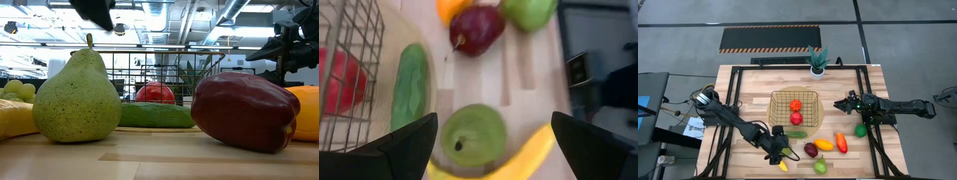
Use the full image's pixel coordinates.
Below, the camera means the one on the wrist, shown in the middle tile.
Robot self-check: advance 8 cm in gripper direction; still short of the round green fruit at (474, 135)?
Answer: no
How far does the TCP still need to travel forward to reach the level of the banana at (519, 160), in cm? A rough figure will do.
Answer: about 6 cm
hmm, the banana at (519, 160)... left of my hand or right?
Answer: right
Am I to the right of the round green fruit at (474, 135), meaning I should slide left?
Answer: yes
